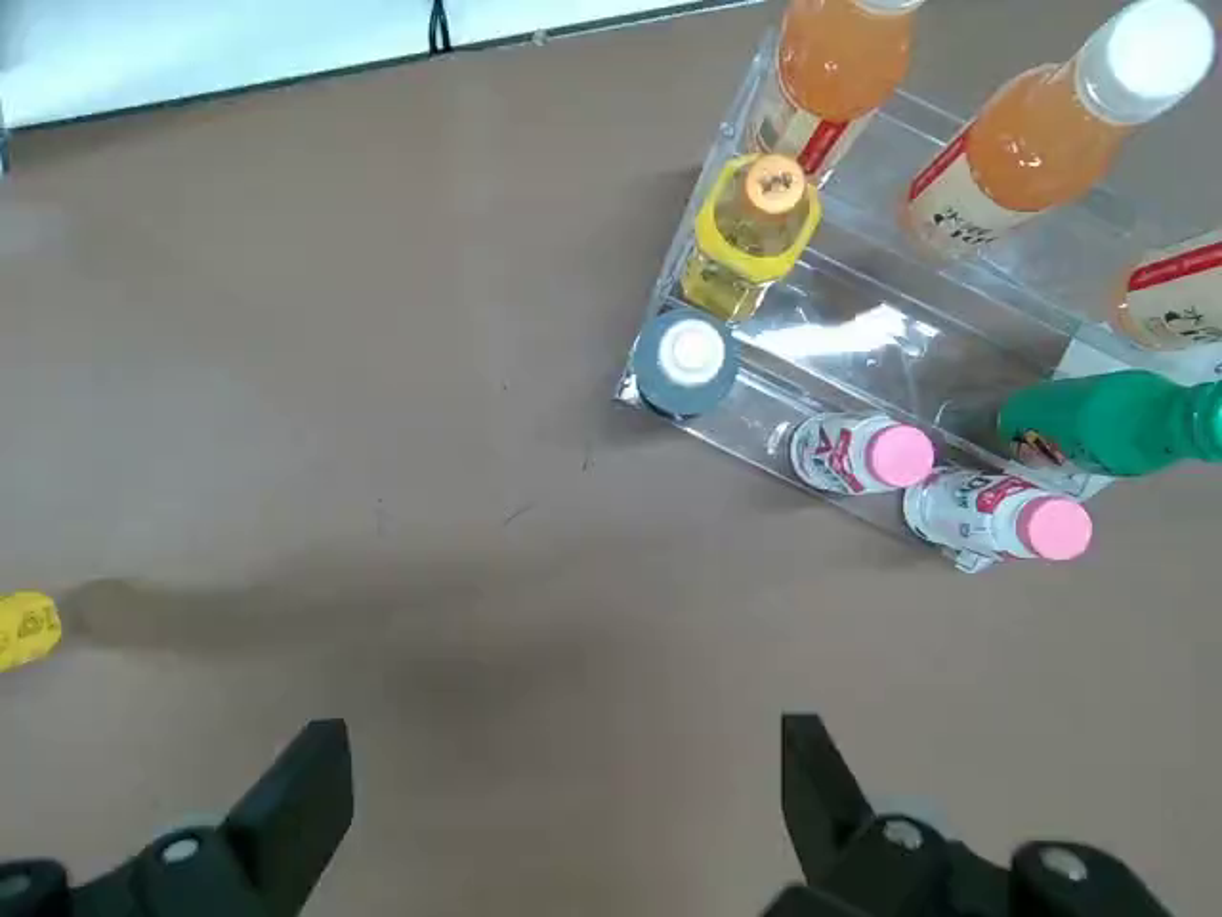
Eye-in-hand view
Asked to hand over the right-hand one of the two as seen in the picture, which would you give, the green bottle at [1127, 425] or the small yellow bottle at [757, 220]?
the green bottle
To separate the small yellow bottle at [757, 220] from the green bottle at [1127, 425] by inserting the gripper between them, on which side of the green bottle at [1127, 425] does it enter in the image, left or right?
left
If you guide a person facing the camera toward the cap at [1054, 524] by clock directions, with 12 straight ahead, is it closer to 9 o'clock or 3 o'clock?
9 o'clock
